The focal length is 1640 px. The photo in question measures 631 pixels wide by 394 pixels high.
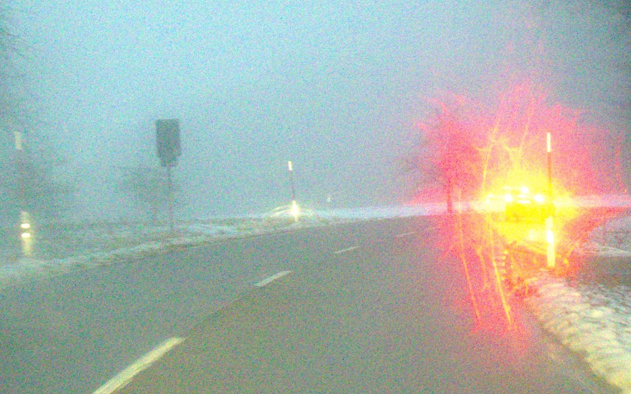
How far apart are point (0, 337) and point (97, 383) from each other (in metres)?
3.93

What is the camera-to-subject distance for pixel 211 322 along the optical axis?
17576 millimetres

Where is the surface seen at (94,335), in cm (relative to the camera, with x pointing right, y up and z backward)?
(-220, -138, -1636)

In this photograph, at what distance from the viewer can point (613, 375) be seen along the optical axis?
41.8 ft

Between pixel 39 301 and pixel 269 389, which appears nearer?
pixel 269 389

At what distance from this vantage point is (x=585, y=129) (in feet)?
85.2

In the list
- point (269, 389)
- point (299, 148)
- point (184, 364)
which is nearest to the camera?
point (269, 389)

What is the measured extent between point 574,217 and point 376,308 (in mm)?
7168

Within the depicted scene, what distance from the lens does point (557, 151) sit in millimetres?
25903

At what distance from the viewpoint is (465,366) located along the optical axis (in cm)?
1369

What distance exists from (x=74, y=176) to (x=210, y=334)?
38.8ft

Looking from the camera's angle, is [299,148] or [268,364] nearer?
[268,364]

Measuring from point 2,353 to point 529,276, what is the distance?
525 inches

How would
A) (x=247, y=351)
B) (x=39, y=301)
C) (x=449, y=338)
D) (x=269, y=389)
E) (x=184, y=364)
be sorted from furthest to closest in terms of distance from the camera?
(x=39, y=301)
(x=449, y=338)
(x=247, y=351)
(x=184, y=364)
(x=269, y=389)

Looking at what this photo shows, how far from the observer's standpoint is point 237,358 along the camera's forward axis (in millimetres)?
14116

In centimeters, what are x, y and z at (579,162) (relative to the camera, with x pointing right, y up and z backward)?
(420, 54, -2597)

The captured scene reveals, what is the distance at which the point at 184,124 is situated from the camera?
3932cm

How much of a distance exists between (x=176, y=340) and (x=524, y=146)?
11.3 meters

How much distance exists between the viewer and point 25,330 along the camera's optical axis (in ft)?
55.3

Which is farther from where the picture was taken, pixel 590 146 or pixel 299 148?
pixel 299 148

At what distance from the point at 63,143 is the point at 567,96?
848 centimetres

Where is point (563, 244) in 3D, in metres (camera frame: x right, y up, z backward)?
(3.94, -0.75, -25.95)

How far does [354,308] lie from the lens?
2016cm
